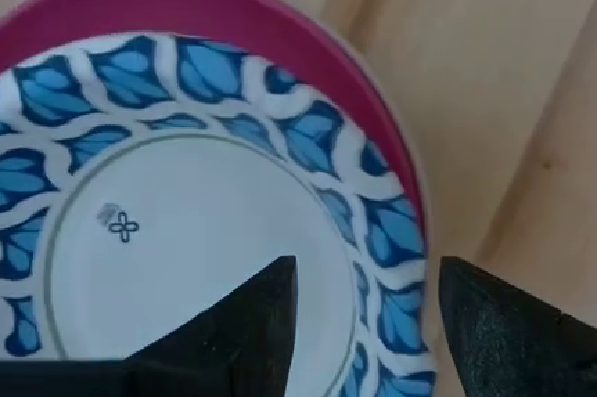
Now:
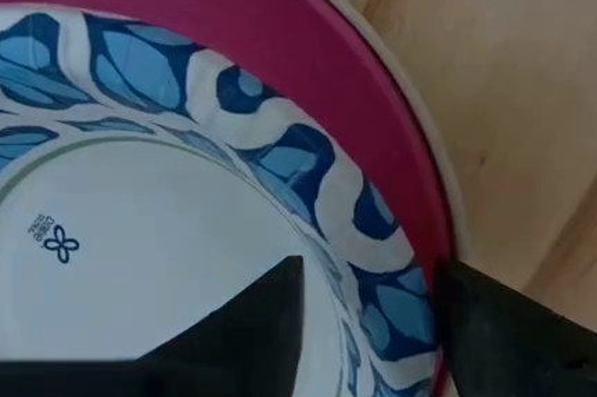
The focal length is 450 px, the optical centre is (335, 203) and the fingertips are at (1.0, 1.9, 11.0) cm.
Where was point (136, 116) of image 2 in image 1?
[198, 110]
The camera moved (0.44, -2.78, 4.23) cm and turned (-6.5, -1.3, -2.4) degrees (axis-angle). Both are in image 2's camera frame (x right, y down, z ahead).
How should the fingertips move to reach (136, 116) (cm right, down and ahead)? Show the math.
Same point in image 1: (198, 110)
Lens distortion: small
Without the rotation = (198, 110) rotated by (6.5, 1.3, 2.4) degrees = (210, 50)
Parallax in x = 210 − 136 = 74 px
Pixels from centre = 210 − 335 = -125 px
Depth = (focal length × move right − pixels from centre × move ahead) / parallax = (450 × 0.44 − (-125) × 4.23) / 74 = (198 − (-528.75)) / 74 = 726.75 / 74 = 9.8 cm
Right of the camera = (x − centre x) × depth / focal length = (136 − 335) × 9.8 / 450 = -4.3 cm
Down from the camera = (y − centre y) × depth / focal length = (116 − 203) × 9.8 / 450 = -1.9 cm
From the fingertips = (right, down, depth) − fingertips = (-4.3, -1.9, 9.8) − (1.0, 1.9, 11.0) = (-5.3, -3.8, -1.2) cm
Between the fingers? no
